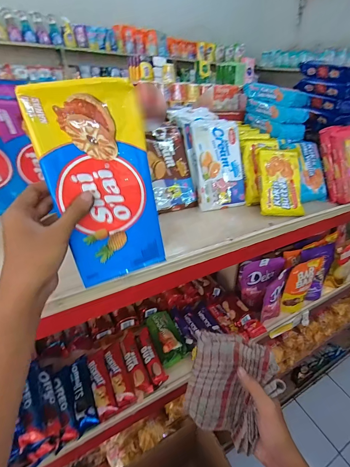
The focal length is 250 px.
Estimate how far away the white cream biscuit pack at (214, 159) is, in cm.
62.9
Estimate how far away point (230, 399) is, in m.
0.338
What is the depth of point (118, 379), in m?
0.645
